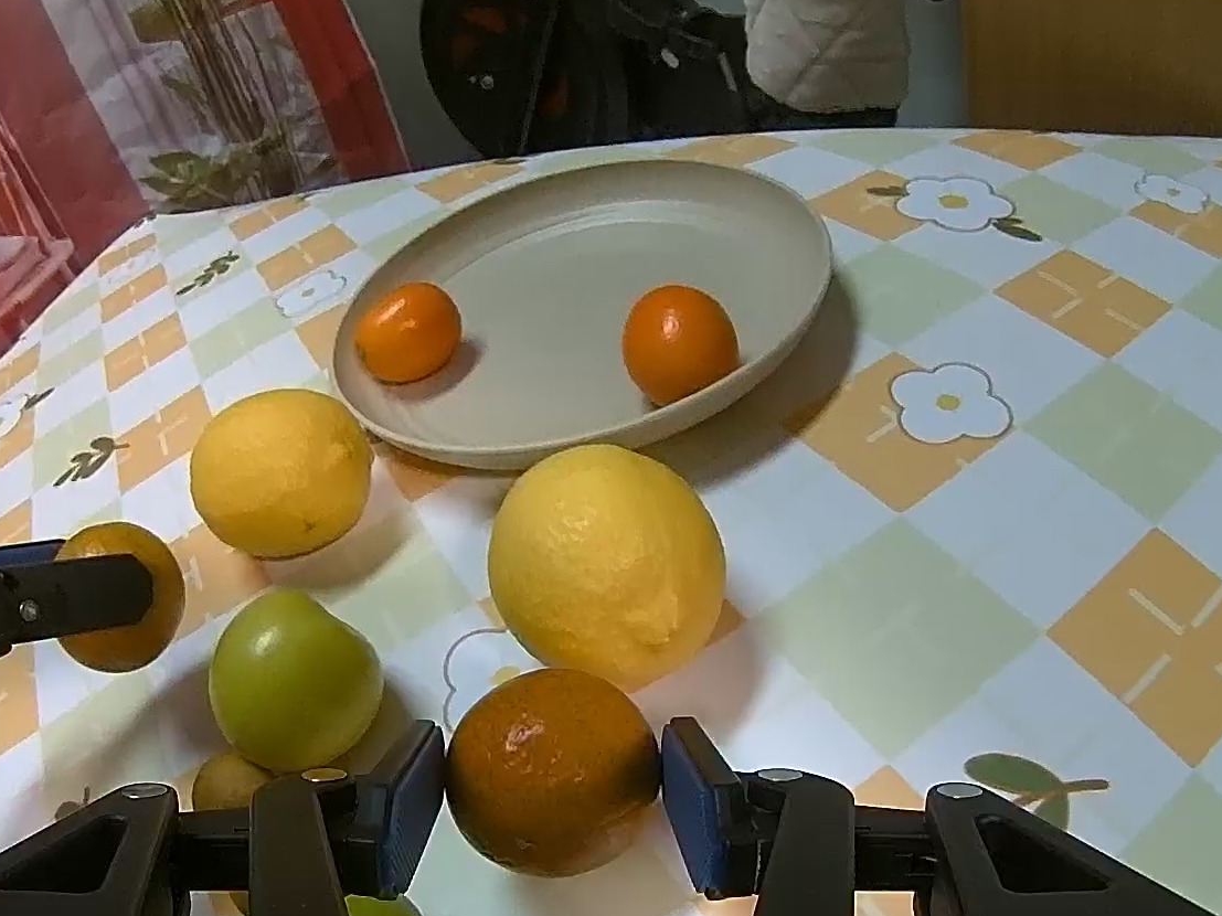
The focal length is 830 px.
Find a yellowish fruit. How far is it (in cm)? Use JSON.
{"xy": [605, 558], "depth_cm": 17.7}
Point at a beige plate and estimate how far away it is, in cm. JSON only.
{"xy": [544, 265], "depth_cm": 34.9}
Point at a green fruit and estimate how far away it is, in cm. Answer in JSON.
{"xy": [293, 679], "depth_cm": 19.5}
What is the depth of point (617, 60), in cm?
106.8
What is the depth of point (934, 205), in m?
0.322
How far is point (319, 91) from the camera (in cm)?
100.3
